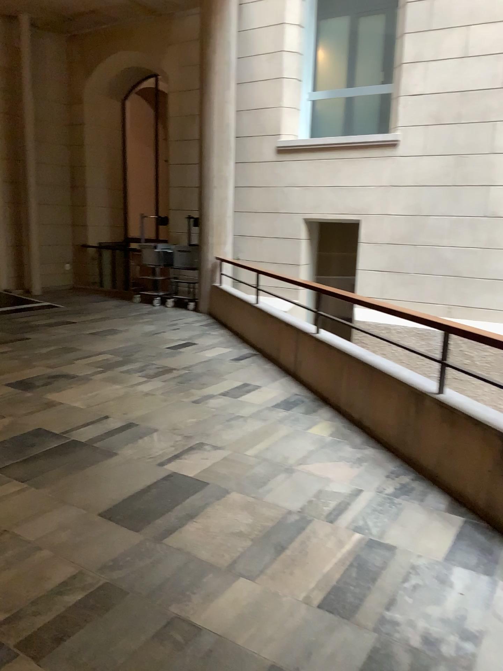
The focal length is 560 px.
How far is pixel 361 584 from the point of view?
2332mm

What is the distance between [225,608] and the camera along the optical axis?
7.13ft

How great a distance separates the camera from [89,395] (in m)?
4.65

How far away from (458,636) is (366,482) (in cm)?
124

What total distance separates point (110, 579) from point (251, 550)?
633 millimetres

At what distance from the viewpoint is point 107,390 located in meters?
4.78

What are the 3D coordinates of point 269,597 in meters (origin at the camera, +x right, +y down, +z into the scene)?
(0.07, 1.06, 2.24)

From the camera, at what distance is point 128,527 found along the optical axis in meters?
2.71

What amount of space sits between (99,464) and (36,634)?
1.44 metres

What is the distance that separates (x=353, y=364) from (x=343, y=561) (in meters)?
2.01

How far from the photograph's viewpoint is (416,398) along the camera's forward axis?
351 centimetres

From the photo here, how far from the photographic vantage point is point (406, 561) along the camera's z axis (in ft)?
8.20

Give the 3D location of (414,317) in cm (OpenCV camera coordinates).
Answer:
(100, -10, 346)

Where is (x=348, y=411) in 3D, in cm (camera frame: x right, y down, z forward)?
(75, 61, 437)

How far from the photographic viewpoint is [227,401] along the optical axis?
4.63m

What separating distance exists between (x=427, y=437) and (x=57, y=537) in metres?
2.13

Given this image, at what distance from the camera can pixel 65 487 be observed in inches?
122

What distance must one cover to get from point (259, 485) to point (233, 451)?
0.51 meters
